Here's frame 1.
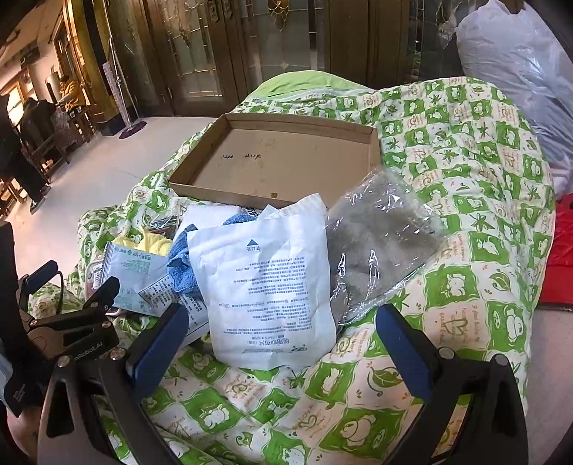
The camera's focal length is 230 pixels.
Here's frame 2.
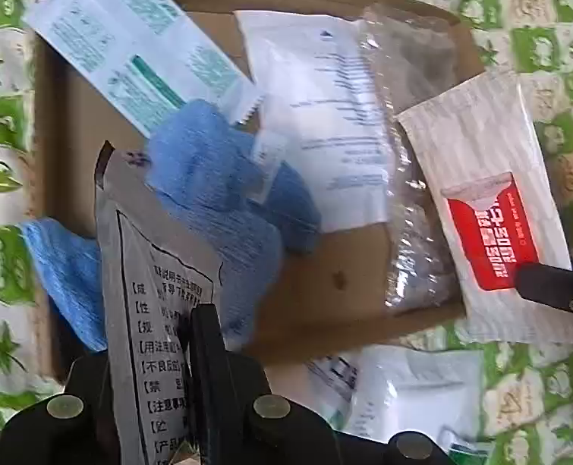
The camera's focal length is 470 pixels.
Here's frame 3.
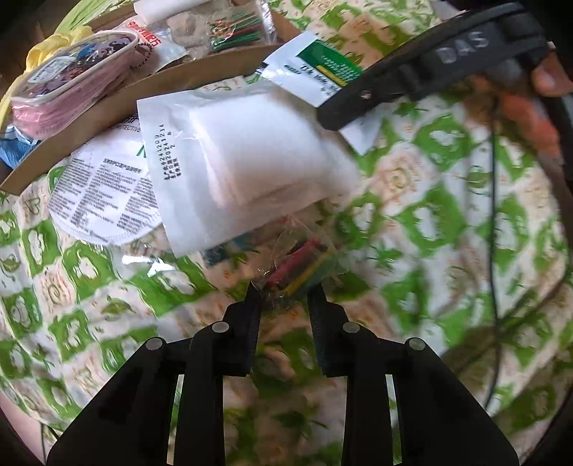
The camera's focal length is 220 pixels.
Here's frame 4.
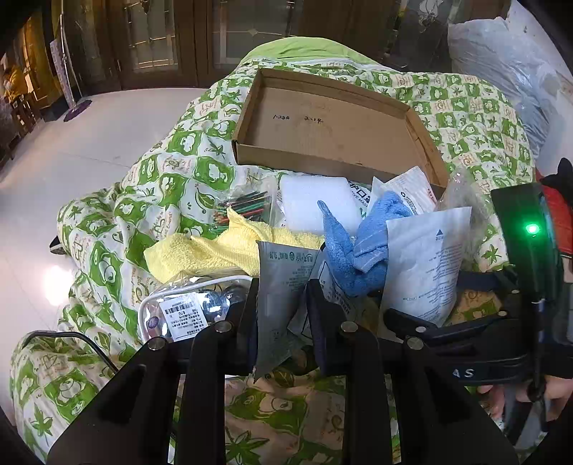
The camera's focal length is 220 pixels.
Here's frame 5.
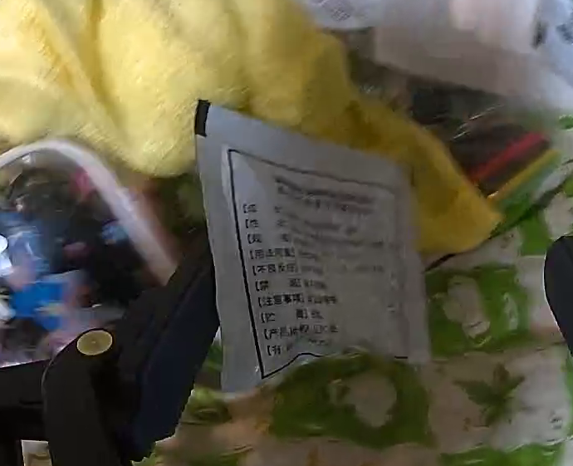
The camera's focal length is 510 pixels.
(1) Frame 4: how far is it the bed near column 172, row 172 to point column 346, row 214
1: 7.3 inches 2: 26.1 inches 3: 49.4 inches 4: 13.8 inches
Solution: 1: 7.3 inches
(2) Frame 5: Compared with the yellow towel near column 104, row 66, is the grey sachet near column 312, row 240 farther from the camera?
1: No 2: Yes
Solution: 2: Yes
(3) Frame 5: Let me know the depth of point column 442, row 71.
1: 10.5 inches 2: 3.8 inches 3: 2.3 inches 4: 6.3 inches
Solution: 4: 6.3 inches
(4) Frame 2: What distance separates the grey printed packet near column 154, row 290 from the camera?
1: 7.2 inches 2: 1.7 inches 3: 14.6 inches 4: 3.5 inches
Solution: 4: 3.5 inches
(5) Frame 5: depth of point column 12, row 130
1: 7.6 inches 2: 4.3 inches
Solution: 2: 4.3 inches
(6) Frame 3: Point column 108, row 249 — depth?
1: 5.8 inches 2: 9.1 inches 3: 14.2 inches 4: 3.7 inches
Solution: 4: 3.7 inches
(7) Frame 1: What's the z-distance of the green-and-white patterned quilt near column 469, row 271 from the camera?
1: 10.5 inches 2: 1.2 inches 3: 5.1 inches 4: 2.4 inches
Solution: 3: 5.1 inches
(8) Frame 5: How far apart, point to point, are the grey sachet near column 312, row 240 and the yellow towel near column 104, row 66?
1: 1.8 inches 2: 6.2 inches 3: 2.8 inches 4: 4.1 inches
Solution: 3: 2.8 inches
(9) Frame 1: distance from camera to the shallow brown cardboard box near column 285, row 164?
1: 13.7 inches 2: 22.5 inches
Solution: 1: 13.7 inches
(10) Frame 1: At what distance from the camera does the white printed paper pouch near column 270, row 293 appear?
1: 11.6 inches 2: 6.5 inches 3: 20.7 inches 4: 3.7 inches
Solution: 2: 6.5 inches
